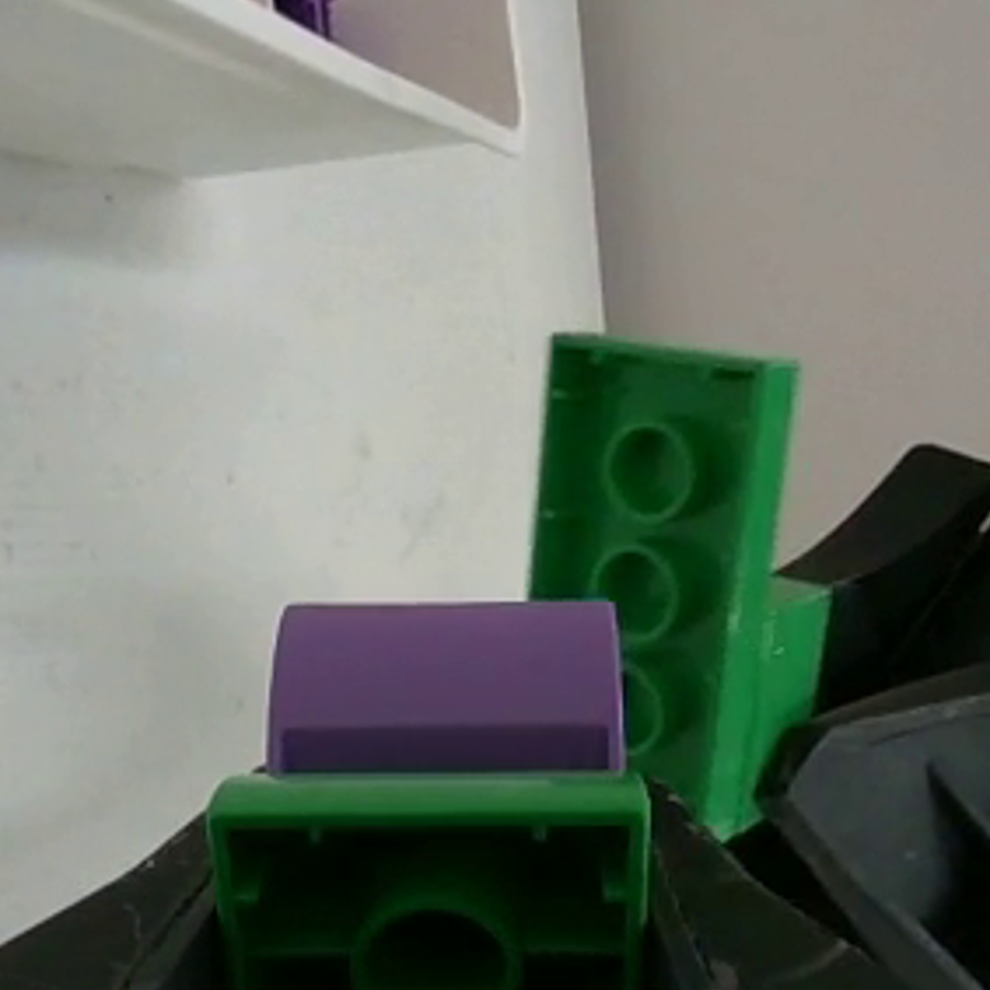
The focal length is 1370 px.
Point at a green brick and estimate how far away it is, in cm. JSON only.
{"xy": [428, 928], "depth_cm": 11.7}
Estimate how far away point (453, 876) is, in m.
0.109
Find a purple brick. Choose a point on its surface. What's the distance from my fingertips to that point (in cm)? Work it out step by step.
Where the fingertips would meet: pixel (478, 798), depth ≈ 14.9 cm
Purple brick: pixel (390, 690), depth ≈ 12.1 cm
Ahead = object depth - fingertip depth = 12.1 - 14.9 = -2.8 cm
Right of the fingertips ≈ -0.7 cm
Down from the fingertips ≈ -1.3 cm
Total distance = sqrt(ahead^2 + right^2 + down^2) = sqrt((-2.8)^2 + (-0.7)^2 + (-1.3)^2) = 3.2 cm
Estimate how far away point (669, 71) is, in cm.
82.1
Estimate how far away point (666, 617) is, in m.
0.172
